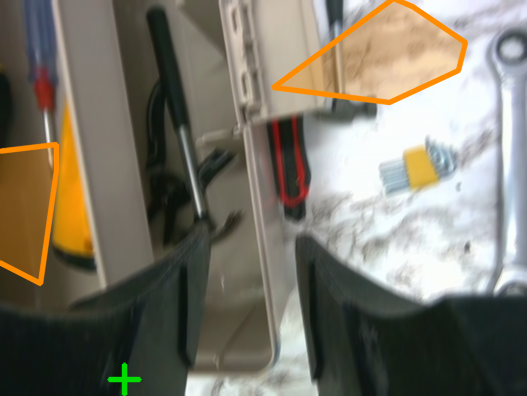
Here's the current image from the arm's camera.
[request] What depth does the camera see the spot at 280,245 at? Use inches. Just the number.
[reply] 11.5
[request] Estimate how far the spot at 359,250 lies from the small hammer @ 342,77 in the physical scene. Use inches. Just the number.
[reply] 6.3
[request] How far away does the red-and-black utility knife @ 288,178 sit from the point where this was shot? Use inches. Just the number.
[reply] 11.8
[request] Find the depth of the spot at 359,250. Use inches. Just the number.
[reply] 11.7
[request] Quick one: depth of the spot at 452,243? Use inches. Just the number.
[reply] 10.9
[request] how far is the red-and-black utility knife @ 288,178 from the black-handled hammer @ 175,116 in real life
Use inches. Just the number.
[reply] 5.2
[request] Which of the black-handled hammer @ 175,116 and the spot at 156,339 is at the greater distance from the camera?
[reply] black-handled hammer @ 175,116
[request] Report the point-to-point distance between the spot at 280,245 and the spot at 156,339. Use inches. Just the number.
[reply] 8.6
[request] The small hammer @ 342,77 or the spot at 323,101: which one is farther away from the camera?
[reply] small hammer @ 342,77
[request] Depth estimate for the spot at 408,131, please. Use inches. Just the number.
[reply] 11.1
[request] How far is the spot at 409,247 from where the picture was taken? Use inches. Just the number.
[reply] 11.3
